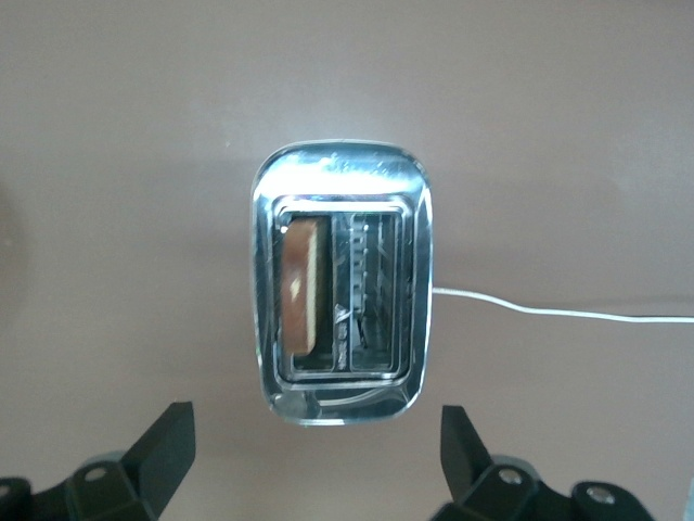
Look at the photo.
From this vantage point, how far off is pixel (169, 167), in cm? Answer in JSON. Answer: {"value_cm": 50}
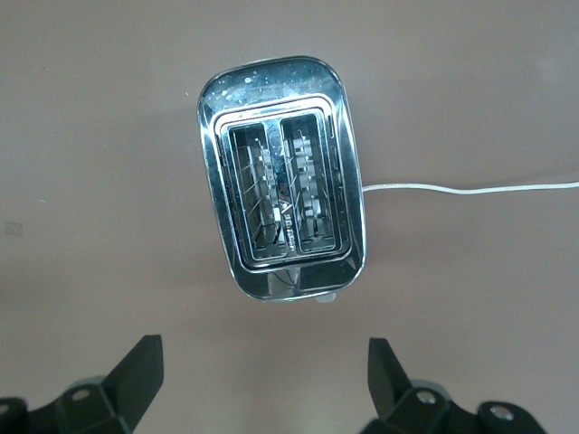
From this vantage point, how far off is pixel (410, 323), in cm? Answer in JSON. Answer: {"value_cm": 58}
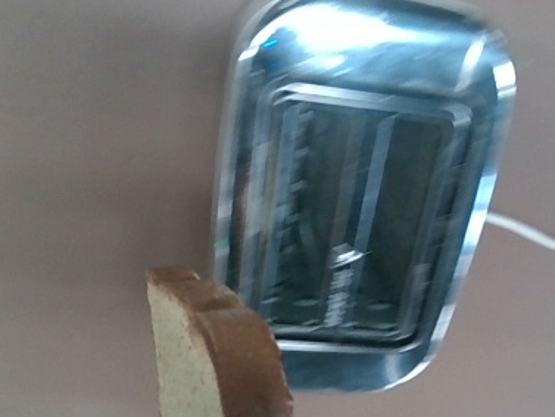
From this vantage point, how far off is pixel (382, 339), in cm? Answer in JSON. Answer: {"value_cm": 37}
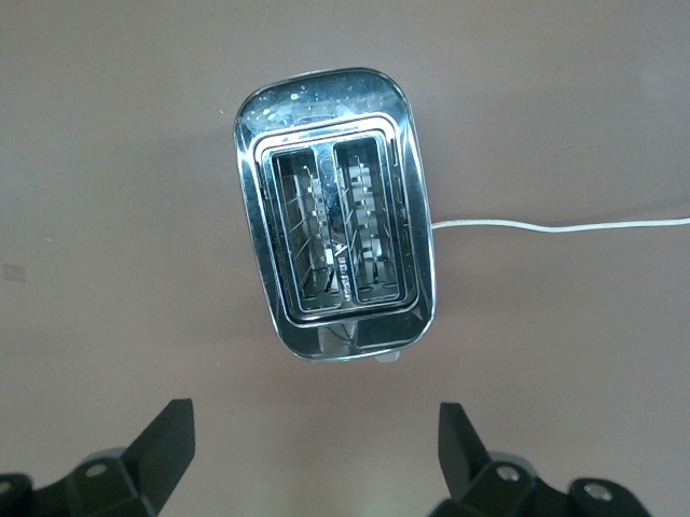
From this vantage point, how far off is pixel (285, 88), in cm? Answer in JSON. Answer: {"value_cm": 34}
